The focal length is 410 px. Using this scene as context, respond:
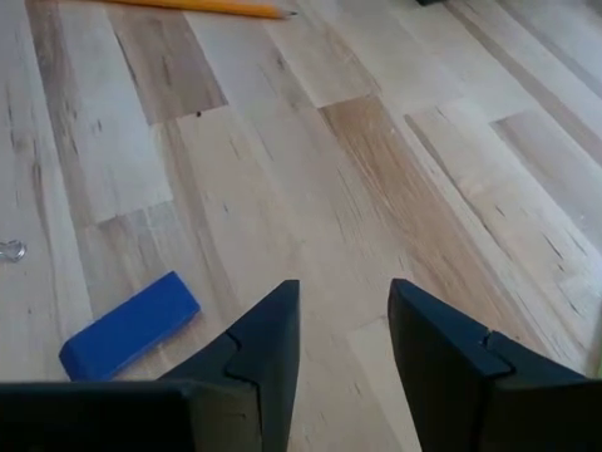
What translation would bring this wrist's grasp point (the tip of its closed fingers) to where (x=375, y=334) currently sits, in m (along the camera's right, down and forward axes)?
(0.016, 0.025, 0.056)

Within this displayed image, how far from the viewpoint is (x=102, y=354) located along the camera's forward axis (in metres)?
0.147

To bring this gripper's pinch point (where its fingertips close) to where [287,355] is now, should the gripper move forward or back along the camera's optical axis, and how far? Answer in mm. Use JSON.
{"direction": "back", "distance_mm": 32}

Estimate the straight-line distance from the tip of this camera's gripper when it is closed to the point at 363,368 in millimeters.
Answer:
61

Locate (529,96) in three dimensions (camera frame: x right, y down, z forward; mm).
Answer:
(143, -81, 250)

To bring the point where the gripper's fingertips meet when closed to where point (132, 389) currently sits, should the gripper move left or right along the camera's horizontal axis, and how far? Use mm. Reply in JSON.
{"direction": "left", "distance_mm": 28}

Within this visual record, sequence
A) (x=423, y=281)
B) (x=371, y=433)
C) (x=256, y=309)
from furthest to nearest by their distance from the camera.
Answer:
1. (x=423, y=281)
2. (x=371, y=433)
3. (x=256, y=309)

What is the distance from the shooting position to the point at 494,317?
172mm

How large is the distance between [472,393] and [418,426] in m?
0.028

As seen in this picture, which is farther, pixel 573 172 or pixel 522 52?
pixel 522 52

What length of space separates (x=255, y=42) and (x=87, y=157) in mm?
122

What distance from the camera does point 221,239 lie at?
0.181 meters

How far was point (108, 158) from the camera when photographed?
19.9cm

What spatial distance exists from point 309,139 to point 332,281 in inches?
3.18

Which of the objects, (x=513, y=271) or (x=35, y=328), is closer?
(x=35, y=328)

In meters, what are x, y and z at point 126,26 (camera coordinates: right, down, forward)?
(-0.106, -0.121, 0.251)

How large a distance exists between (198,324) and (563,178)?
0.659ft

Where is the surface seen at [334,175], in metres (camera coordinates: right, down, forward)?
(0.017, -0.025, 0.204)

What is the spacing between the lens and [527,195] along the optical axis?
8.19 inches

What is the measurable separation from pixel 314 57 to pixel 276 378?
0.225 meters

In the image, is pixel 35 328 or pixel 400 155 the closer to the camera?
pixel 35 328

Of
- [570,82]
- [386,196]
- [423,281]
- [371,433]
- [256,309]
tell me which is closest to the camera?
[256,309]

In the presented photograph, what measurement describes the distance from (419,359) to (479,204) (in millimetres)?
141

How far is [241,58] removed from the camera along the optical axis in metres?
0.244

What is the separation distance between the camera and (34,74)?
224 millimetres

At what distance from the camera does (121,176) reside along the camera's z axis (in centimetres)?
19.4

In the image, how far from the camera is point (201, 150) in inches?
8.12
